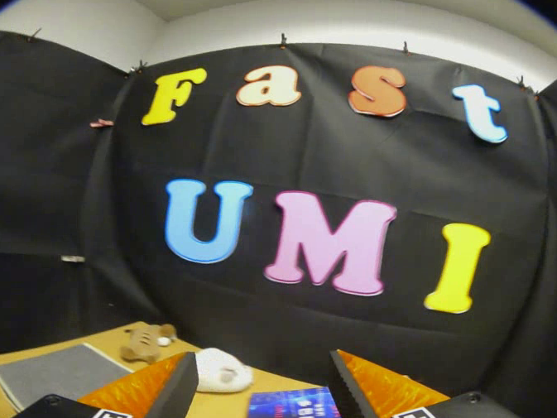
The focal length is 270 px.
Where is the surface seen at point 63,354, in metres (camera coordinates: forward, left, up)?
(0.362, 0.470, -0.338)

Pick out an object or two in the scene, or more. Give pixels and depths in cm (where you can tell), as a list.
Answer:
- grey flat panel [60, 374]
- small brown plush toy [147, 343]: 65.0 cm
- blue booklet [295, 411]: 42.1 cm

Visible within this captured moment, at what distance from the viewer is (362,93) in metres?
0.84

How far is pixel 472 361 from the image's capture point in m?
0.61

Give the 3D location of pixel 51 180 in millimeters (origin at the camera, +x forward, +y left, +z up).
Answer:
(908, 1012, 196)

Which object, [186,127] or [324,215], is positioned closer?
[324,215]

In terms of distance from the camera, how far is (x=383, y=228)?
0.76 m

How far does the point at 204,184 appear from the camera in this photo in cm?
95.0

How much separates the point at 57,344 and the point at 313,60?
4.831 ft

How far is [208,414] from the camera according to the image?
1.413ft

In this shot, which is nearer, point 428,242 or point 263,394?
point 263,394

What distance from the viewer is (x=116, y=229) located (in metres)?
1.09

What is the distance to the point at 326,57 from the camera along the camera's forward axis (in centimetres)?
88.8

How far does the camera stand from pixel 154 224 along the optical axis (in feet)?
3.28

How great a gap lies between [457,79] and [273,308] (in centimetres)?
118.6

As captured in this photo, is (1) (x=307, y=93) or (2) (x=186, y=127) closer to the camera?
(1) (x=307, y=93)

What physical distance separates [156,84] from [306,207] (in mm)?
1031

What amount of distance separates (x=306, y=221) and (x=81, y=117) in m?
1.24
